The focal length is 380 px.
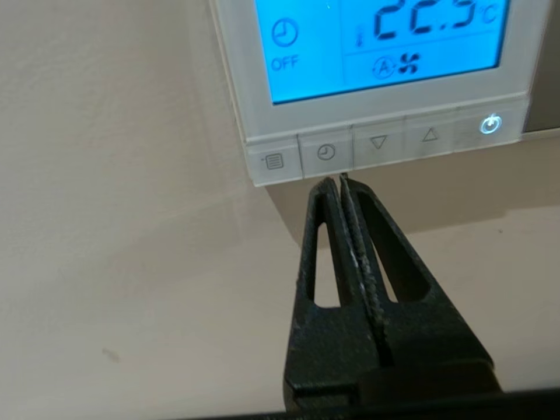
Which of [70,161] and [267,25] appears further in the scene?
[70,161]

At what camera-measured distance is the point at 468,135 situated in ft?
0.36

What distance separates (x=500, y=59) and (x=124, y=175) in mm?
118

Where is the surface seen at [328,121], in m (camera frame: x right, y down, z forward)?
(0.013, -0.024, 0.104)

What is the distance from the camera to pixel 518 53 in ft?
0.32

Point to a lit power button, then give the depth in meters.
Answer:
[490, 125], 0.107 meters

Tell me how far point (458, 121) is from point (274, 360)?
14.4 centimetres

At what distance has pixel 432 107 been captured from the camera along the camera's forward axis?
0.338 feet

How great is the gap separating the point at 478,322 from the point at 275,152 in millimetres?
153

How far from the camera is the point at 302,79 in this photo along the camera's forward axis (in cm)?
9.7

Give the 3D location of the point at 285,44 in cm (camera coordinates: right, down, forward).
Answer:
(0.1, -4.0, 9.2)

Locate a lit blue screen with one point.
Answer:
(381, 46)

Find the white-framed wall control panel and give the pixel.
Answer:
(381, 111)

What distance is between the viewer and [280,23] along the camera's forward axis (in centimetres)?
8.9

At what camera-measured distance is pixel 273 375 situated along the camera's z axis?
0.20 meters

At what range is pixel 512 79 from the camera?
10.0 centimetres

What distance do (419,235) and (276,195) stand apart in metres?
0.06

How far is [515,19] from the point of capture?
9.2 centimetres
